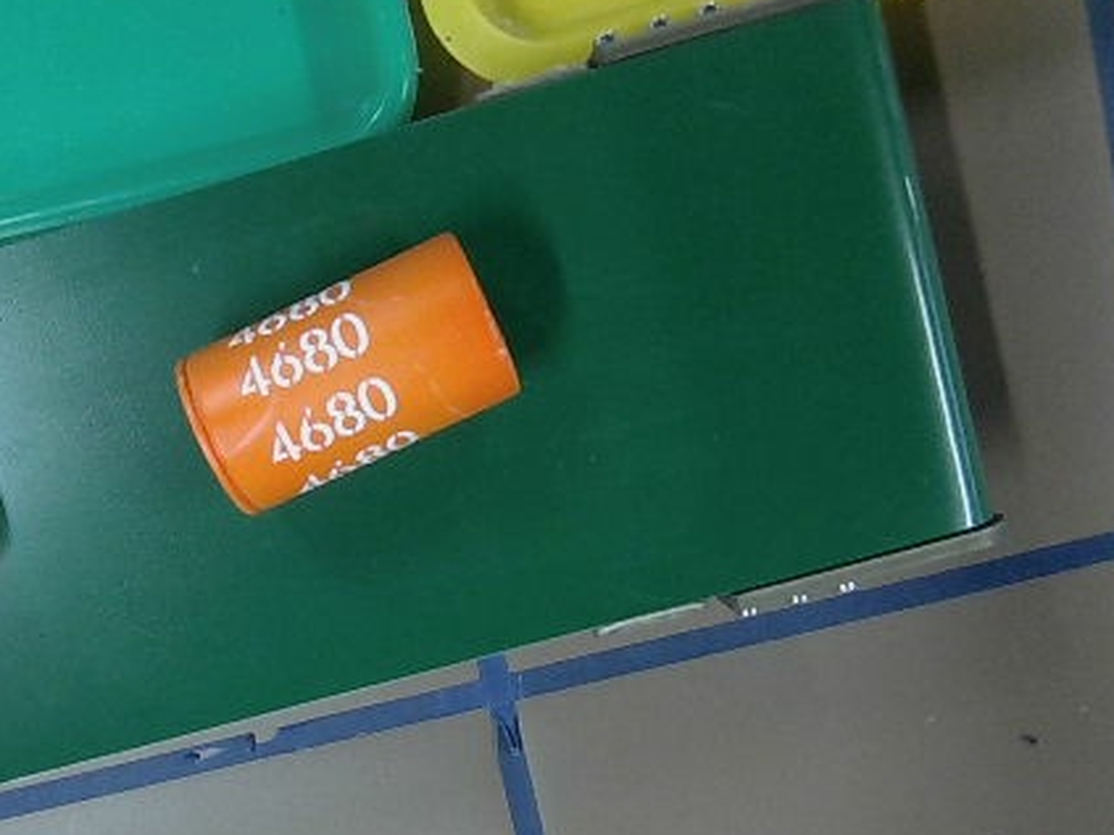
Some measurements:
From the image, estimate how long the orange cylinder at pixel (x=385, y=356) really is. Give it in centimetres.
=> 8.0
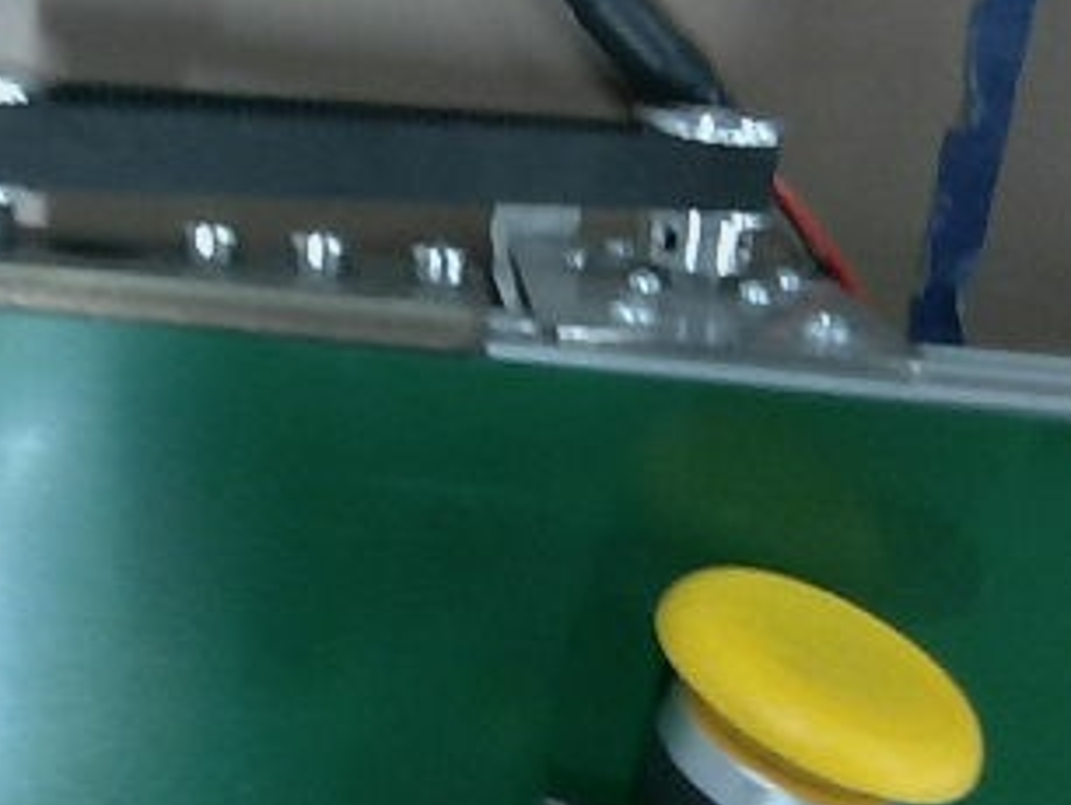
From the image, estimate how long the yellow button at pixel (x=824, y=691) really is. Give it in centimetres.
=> 4.1
